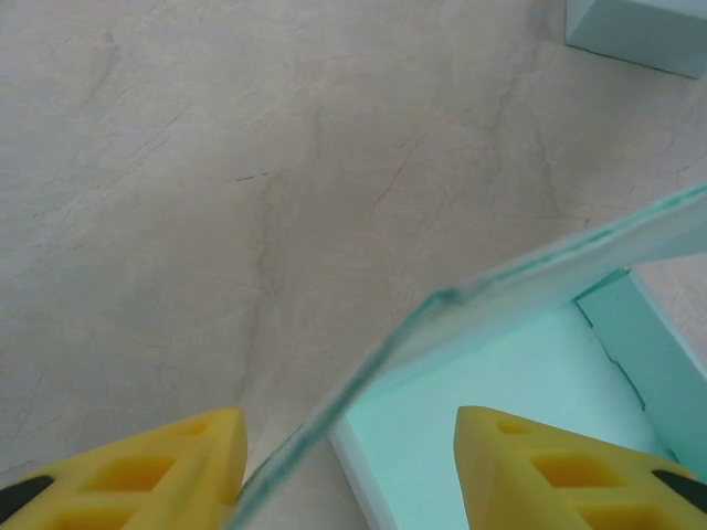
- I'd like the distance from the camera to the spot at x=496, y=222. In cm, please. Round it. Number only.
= 25
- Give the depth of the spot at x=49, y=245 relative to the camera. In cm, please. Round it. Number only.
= 22
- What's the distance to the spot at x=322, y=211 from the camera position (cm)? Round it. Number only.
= 24
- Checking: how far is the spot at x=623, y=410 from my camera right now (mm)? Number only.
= 214
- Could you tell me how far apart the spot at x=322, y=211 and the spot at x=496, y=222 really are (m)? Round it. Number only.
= 0.10
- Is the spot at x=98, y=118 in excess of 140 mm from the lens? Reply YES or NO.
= YES
